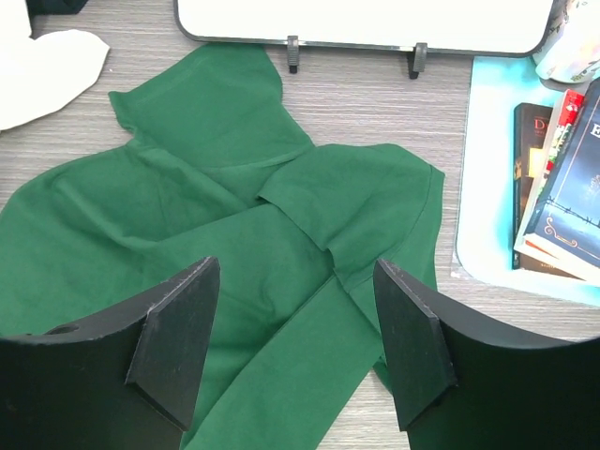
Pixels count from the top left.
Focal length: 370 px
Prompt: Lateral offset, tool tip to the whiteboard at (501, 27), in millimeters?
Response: 224 mm right

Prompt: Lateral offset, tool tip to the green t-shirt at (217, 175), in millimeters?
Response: 87 mm left

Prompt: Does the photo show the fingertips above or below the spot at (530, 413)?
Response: above

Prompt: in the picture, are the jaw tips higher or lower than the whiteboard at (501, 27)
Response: lower

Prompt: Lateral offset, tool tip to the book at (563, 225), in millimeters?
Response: 251 mm right

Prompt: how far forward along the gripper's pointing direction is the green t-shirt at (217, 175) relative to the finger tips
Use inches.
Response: 8.2 in

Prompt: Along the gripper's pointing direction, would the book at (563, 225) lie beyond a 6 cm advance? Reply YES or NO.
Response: YES

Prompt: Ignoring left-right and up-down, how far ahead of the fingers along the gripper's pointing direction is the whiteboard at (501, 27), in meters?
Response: 0.348 m

